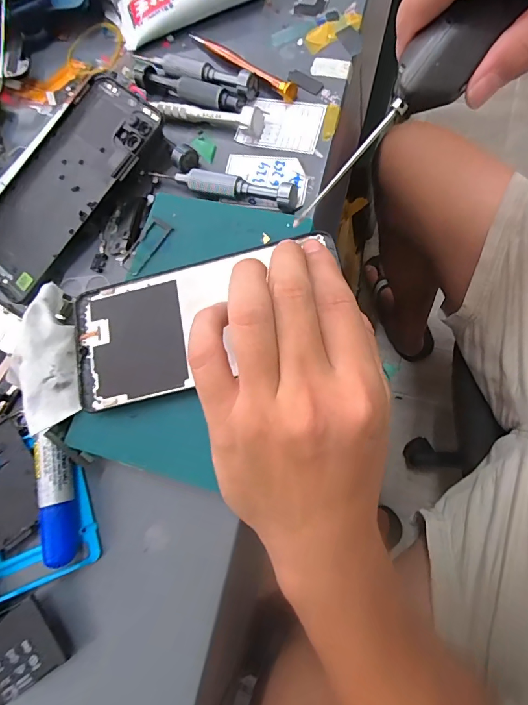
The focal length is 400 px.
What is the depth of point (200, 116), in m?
0.270
